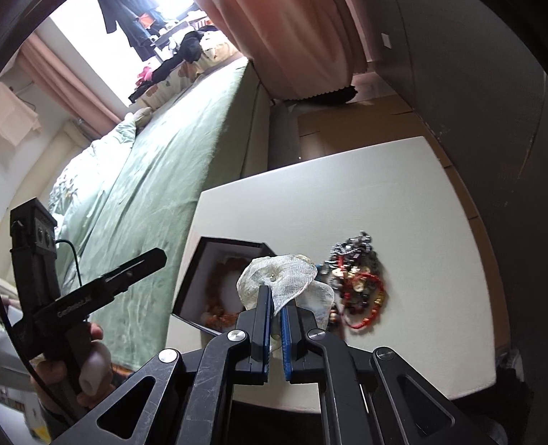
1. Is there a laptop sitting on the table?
No, there isn't
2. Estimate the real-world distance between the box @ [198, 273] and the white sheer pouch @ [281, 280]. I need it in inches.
8.0 inches
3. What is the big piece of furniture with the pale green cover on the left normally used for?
Sleeping or resting
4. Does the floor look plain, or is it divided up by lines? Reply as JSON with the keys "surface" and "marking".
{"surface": "floor", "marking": "divided by lines into brown sections"}
